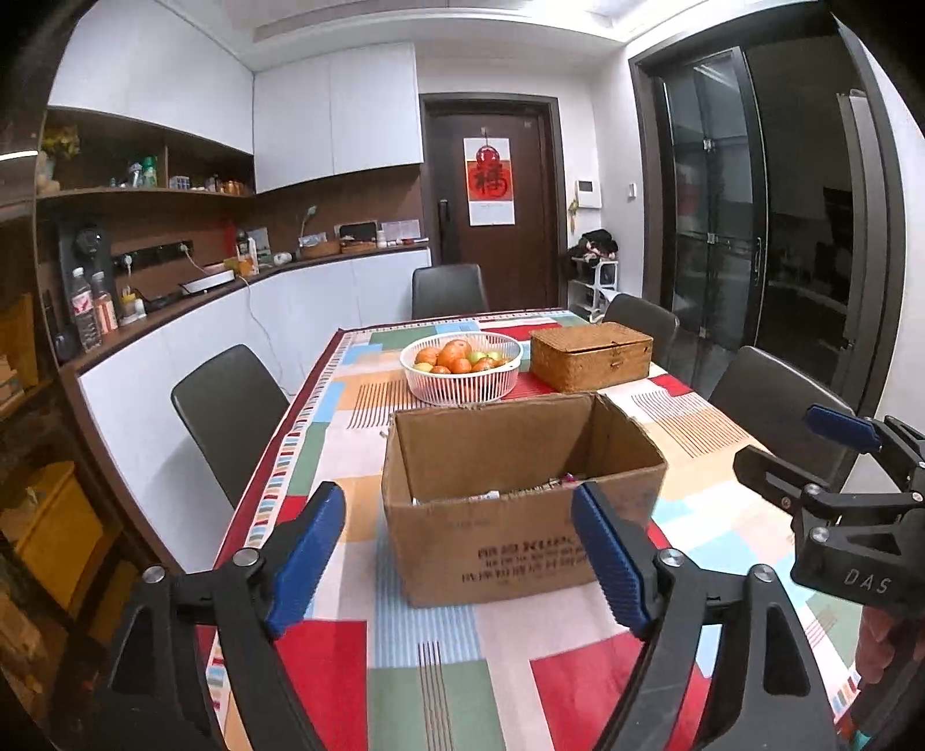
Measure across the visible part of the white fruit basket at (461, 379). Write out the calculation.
True size ≈ 22.1 cm
Edge pixels: (405, 374), (520, 361)
Size in the image = sqrt((520 - 405)^2 + (374 - 361)^2) = 116 px
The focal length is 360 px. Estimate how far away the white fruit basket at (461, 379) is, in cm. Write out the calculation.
Depth = focal length * true size / size in the image = 360 * 22.1 / 116 = 68.6 cm
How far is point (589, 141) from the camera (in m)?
1.960
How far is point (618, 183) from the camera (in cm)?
187.3
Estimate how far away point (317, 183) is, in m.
1.878
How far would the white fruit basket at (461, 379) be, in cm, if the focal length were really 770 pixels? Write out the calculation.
Depth = focal length * true size / size in the image = 770 * 22.1 / 116 = 146.7 cm
